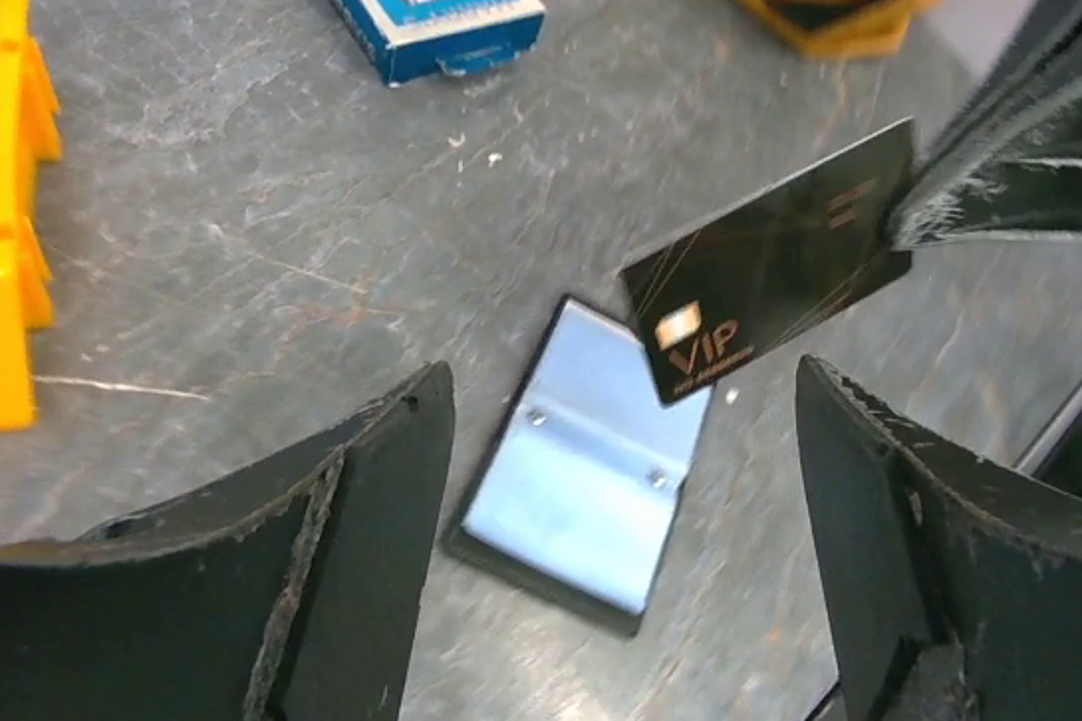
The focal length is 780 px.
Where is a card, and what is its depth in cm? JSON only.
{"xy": [747, 281], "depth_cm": 20.0}
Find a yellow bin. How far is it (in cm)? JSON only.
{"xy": [22, 140], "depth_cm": 31.6}
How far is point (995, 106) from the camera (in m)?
0.208
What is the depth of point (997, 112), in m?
0.207
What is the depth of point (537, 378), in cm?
41.2
